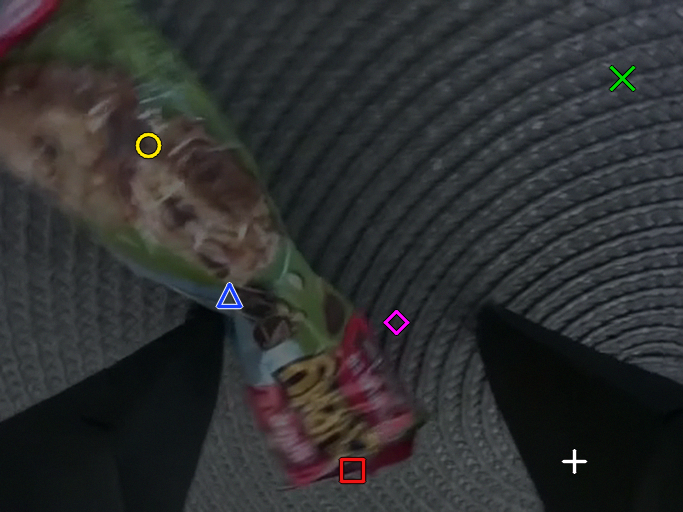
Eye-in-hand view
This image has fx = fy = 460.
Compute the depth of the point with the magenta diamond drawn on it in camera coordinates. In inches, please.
It's roughly 4.3 inches from the lens.
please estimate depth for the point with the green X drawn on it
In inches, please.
It's 3.5 inches away.
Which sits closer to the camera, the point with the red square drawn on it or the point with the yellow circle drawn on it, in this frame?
The point with the yellow circle drawn on it is closer.
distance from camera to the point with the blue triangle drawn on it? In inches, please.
Around 3.0 inches.
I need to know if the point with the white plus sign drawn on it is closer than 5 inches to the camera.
yes
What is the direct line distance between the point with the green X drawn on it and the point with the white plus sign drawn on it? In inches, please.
Estimated: 2.8 inches.
